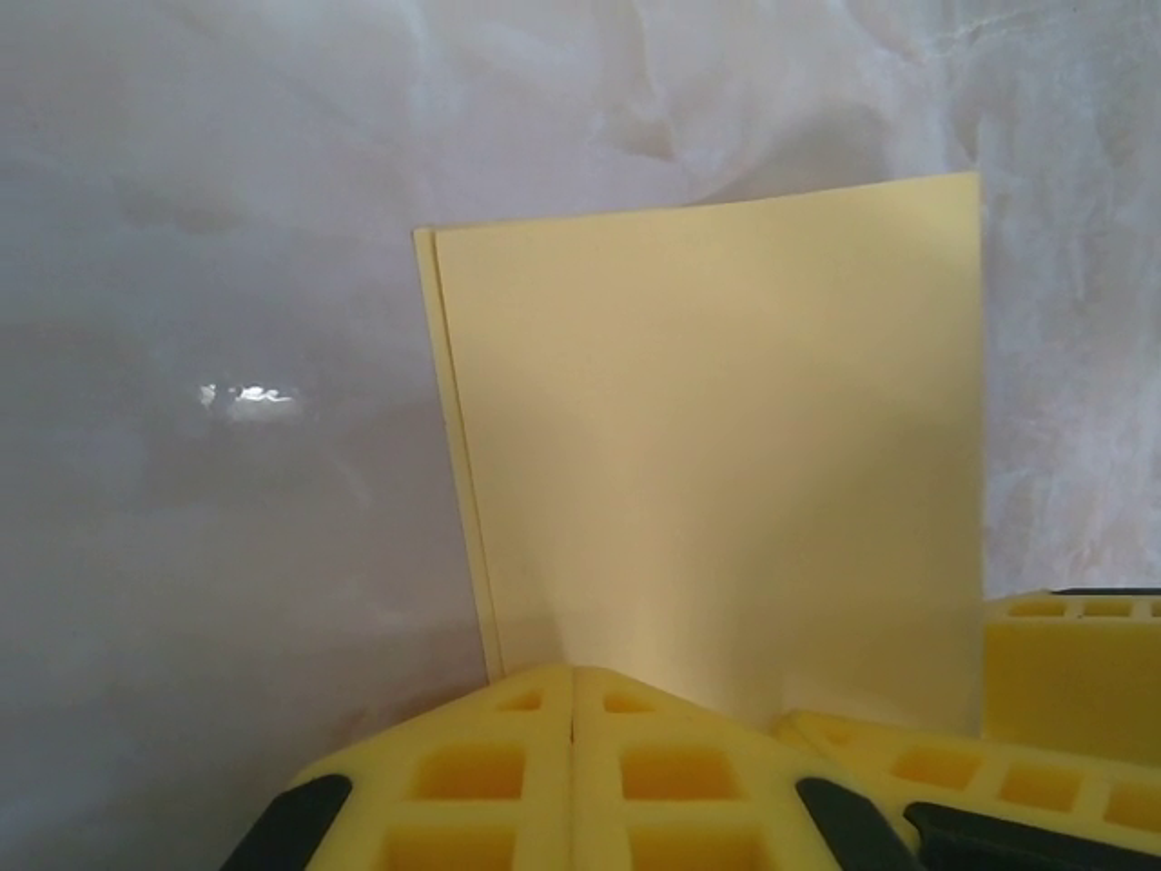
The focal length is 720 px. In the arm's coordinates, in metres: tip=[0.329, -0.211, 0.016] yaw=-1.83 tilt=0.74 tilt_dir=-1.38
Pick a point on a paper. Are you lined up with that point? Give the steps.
Paper: at (712, 407)
Going straight down, the gripper lands at: (561, 694)
Offset right in the image ≈ 0.024 m
Offset up in the image ≈ 0.037 m
Image right, in the arm's axes = (cos(yaw), sin(yaw)) = (cos(-1.83), sin(-1.83)) = (-0.256, -0.967)
Image up, in the arm's axes = (-sin(yaw), cos(yaw)) = (0.967, -0.256)
Move = offset right × image right + offset up × image up = 0.024 × (-0.256, -0.967) + 0.037 × (0.967, -0.256) = (0.030, -0.033) m
Target = tip + move = (0.329, -0.211) + (0.030, -0.033) = (0.359, -0.244) m
Length of the move = √(0.030² + (-0.033)²) = 0.045 m
Lined up (within 0.02 m)? 0.045 ≥ 0.02, so no
